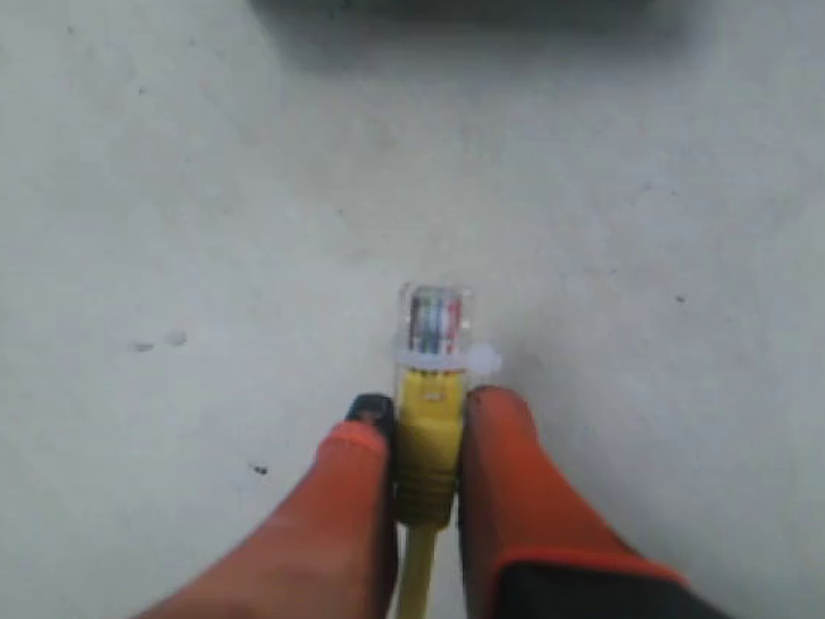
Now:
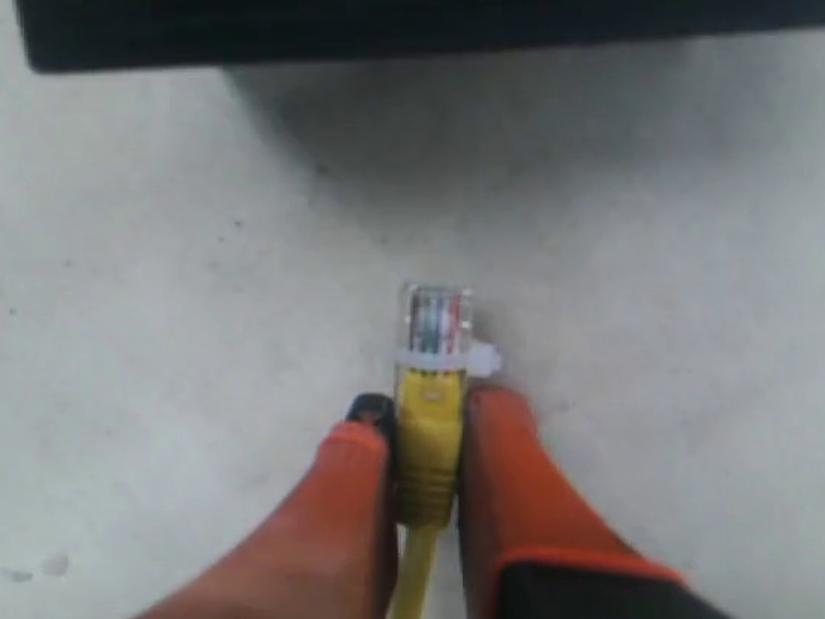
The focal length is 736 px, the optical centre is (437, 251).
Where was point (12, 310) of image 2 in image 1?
[142, 91]
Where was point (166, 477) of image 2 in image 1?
[277, 250]
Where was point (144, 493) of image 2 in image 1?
[257, 266]
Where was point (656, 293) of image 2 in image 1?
[744, 67]
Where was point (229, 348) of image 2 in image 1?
[336, 127]
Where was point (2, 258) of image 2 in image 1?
[132, 40]
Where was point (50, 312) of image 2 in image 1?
[175, 92]
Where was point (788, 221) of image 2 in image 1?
out of view
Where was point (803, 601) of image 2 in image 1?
out of view
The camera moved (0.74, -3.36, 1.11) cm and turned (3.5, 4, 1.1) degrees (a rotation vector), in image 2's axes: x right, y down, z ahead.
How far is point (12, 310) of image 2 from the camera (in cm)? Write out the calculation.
In image 1: (142, 91)
Lens distortion: small
Corrected for the turn = (142, 91) rotated by (-3.5, -4, -1.1) degrees = (82, 140)
Shift in y = 140 - 310 = -170 px
Pixels from centre = 140 - 251 = -111 px
Depth = (focal length * move down - pixels from centre * move ahead) / shift = (736 * (-3.36) - (-111) * 1.11) / (-170) = (-2472.96 - (-123.21)) / (-170) = -2349.75 / (-170) = 13.8 cm
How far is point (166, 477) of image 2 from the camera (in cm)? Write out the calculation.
In image 1: (277, 250)
Lens distortion: small
Corrected for the turn = (277, 250) rotated by (-3.5, -4, -1.1) degrees = (222, 299)
Shift in y = 299 - 477 = -178 px
Pixels from centre = 299 - 251 = 48 px
Depth = (focal length * move down - pixels from centre * move ahead) / shift = (736 * (-3.36) - 48 * 1.11) / (-178) = (-2472.96 - 53.28) / (-178) = -2526.24 / (-178) = 14.2 cm
